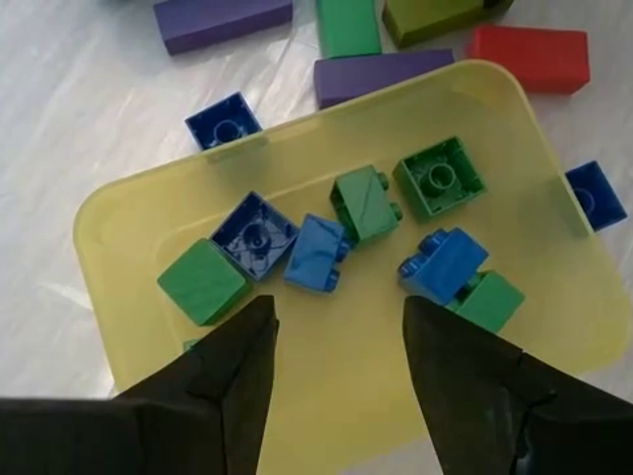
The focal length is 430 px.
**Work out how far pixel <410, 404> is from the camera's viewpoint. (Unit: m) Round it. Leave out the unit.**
0.21

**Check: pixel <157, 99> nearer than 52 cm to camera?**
Yes

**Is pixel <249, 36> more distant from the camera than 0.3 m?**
No

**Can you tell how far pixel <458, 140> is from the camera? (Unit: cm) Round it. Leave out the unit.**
21

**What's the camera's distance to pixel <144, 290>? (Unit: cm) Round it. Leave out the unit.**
20

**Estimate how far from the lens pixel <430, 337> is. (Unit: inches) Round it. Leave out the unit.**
3

